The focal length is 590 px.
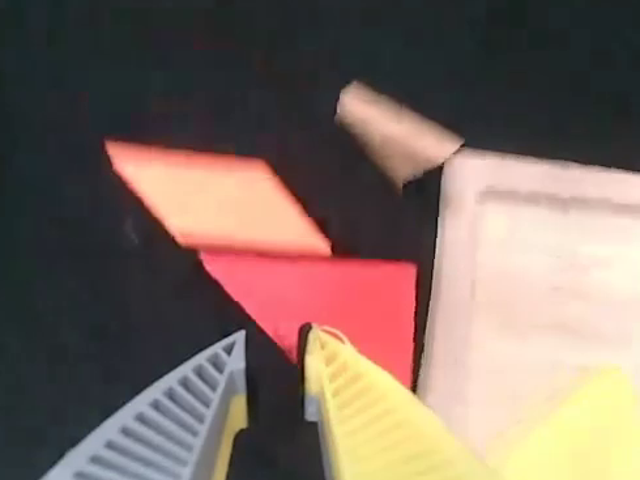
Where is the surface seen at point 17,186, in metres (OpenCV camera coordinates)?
(-0.092, -0.016, 0.177)

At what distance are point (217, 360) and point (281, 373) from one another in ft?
0.21

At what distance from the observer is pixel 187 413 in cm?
10.4

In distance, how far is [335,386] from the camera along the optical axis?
11.6cm

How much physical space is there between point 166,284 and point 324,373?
0.261 feet

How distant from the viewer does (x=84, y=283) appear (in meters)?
0.18

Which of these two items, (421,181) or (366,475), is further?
(421,181)

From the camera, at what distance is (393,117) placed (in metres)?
0.18

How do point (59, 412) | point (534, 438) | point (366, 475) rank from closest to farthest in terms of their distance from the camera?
point (366, 475) → point (59, 412) → point (534, 438)

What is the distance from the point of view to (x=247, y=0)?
19.2 cm

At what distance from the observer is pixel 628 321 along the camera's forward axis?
0.662 feet

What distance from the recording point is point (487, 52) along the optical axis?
201mm

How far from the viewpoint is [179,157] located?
0.603 ft

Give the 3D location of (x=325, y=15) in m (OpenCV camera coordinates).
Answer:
(0.002, -0.073, 0.195)

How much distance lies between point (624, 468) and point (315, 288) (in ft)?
0.38

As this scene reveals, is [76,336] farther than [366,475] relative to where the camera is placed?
Yes

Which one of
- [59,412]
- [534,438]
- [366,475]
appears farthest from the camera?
[534,438]

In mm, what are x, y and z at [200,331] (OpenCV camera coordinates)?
(-37, 28, 182)

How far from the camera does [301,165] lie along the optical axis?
0.19 metres

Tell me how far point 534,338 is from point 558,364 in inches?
0.46

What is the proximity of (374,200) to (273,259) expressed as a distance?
0.04m

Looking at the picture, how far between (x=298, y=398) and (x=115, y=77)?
0.379 feet

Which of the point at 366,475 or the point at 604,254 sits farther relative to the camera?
the point at 604,254
